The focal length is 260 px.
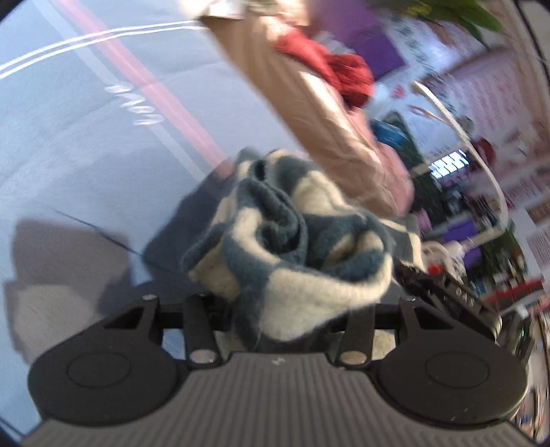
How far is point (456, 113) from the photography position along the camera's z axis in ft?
8.875

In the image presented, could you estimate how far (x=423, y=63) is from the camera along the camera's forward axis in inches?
96.74

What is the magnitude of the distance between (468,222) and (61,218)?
110.10 inches

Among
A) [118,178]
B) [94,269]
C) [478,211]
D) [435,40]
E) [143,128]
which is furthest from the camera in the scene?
[478,211]

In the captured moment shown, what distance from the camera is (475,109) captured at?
8.315 ft

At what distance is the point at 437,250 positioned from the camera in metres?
0.991

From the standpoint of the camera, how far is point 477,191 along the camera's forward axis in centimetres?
310.2

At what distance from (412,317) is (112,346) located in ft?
0.314

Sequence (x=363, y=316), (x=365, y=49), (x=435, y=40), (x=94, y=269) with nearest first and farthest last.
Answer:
(x=363, y=316), (x=94, y=269), (x=365, y=49), (x=435, y=40)

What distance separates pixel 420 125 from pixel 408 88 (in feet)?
1.851

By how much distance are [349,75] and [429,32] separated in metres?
2.737

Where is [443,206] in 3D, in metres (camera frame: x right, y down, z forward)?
(2.507, -0.210, 3.248)

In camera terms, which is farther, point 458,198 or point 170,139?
point 458,198

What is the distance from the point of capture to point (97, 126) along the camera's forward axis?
0.454 ft

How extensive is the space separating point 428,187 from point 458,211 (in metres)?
0.729

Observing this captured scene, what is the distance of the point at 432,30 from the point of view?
2.118 meters

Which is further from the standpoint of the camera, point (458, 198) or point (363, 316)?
point (458, 198)

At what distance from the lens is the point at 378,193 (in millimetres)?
995

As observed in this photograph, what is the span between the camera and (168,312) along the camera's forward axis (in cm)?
8.5

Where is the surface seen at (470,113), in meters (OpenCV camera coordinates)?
(2.753, -1.521, 2.610)

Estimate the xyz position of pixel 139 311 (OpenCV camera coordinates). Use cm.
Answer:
(-5.2, 3.4, 8.2)

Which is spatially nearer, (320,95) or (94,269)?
(94,269)

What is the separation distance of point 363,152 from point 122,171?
0.946m
